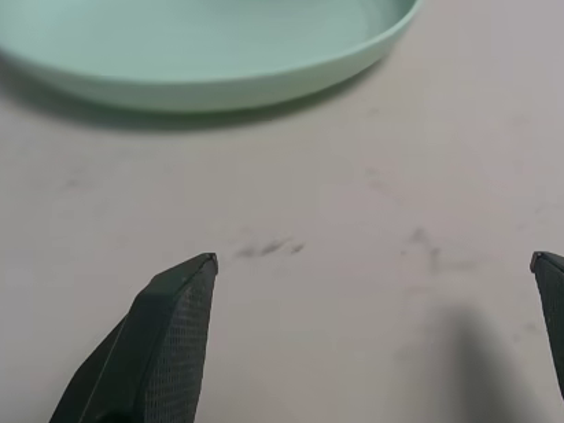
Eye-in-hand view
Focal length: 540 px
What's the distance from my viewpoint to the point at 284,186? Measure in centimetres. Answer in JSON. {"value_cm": 18.5}
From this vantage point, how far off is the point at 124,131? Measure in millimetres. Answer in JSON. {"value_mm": 209}
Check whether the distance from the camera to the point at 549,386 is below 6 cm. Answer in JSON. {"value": false}
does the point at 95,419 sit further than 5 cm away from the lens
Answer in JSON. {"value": true}
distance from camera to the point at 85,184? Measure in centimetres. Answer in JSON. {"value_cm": 18.7}
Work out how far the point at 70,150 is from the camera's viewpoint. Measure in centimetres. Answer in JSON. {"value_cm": 20.1}
